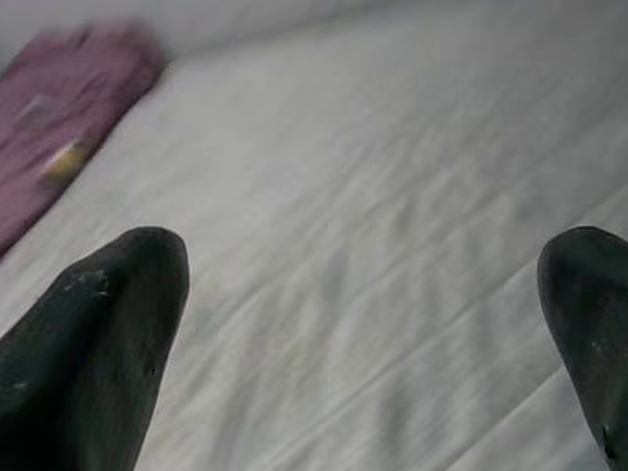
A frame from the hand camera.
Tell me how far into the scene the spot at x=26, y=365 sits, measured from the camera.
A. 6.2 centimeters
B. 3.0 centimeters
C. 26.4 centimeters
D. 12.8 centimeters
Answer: A. 6.2 centimeters
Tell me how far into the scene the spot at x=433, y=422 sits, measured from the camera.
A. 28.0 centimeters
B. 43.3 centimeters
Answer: B. 43.3 centimeters
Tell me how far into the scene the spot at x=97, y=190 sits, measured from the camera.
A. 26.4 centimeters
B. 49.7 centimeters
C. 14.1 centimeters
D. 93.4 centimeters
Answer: D. 93.4 centimeters
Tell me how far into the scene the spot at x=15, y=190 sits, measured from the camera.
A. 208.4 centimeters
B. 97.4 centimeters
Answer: B. 97.4 centimeters
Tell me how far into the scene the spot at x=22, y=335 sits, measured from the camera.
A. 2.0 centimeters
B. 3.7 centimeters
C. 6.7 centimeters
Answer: C. 6.7 centimeters
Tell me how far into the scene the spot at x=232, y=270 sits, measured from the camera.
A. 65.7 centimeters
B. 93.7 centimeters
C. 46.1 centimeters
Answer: A. 65.7 centimeters
